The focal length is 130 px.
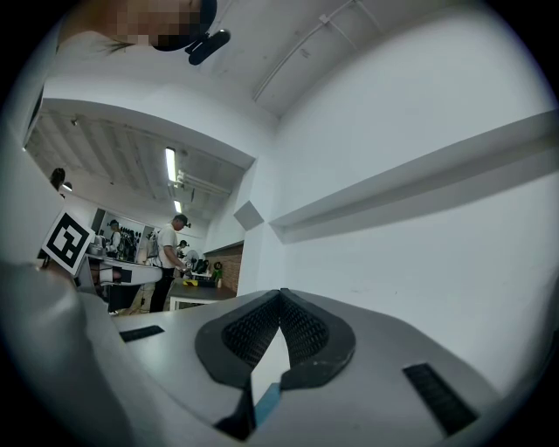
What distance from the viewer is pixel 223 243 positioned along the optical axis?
7.662 feet

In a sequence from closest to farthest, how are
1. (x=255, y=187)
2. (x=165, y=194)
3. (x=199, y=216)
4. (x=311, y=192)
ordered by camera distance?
(x=311, y=192) → (x=255, y=187) → (x=165, y=194) → (x=199, y=216)

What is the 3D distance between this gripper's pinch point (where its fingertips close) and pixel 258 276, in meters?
0.84

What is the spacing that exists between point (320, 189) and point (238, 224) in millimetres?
1418

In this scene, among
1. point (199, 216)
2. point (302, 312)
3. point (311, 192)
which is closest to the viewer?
point (302, 312)

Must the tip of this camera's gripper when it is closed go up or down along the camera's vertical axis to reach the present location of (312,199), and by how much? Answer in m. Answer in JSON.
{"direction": "up", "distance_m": 0.185}

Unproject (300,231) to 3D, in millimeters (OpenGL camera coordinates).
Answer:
(144, -54, -934)

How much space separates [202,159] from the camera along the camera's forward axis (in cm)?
250.7

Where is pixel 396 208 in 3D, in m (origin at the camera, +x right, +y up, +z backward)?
(0.508, 0.070, -0.461)

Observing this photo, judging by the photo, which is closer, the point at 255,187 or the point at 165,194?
the point at 255,187

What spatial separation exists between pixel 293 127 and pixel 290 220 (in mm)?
960

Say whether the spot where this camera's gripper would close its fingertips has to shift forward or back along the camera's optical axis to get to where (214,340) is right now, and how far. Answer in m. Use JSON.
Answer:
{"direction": "back", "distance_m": 0.061}

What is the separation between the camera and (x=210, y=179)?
3.16m

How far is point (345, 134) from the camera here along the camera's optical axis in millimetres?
595

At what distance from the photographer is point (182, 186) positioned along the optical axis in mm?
2895

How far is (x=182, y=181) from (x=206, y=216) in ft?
10.02

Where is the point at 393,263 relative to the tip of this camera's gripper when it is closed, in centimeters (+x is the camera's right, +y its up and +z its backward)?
(46.4, -10.4, -31.8)

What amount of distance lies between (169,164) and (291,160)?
276.2 centimetres

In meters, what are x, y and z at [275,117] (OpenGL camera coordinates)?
(-0.061, 1.532, -1.589)

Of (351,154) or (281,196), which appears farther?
(281,196)

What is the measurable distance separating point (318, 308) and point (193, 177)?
10.969 ft

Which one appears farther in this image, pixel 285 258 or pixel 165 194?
pixel 165 194

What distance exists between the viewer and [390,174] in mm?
402

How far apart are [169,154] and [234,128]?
1.83 meters

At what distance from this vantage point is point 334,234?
69.8cm

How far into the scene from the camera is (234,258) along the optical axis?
202.2 centimetres

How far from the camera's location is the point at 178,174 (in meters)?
2.40
